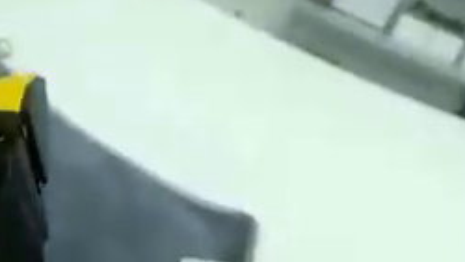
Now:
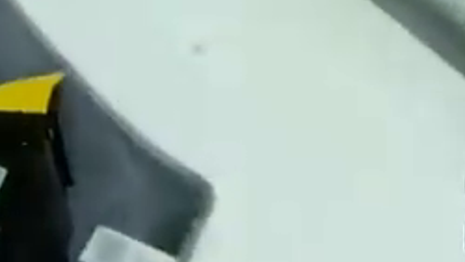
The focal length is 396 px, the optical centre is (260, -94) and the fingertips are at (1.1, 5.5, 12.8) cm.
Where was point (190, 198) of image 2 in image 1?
[242, 232]
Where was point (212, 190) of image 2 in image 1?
[256, 221]
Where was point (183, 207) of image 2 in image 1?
[238, 239]
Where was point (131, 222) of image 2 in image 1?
[203, 253]
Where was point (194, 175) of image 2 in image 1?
[237, 212]
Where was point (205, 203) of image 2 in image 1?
[254, 232]
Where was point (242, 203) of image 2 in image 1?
[286, 232]
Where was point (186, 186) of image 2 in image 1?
[236, 222]
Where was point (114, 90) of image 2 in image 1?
[162, 165]
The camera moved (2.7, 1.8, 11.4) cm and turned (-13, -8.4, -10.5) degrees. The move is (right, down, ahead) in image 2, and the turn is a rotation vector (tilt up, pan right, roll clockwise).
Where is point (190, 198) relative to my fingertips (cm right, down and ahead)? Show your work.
Match in image 1: (242, 232)
Lens distortion: too large to triangulate
Depth by eye ≈ 21.9 cm
Right of the camera ≈ -4.9 cm
Down from the camera ≈ 20.6 cm
From the fingertips = (right, down, depth) - fingertips = (-4.9, 20.6, 21.9) - (1.1, 5.5, 12.8) = (-6.0, 15.1, 9.1) cm
Is that point where the fingertips would close? no
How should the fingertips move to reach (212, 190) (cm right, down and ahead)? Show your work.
Match in image 1: (256, 221)
Lens distortion: too large to triangulate
Depth by eye ≈ 23.7 cm
Right of the camera ≈ -3.5 cm
Down from the camera ≈ 21.1 cm
From the fingertips = (right, down, depth) - fingertips = (-3.5, 21.1, 23.7) - (1.1, 5.5, 12.8) = (-4.6, 15.6, 10.9) cm
Is that point where the fingertips would close? no
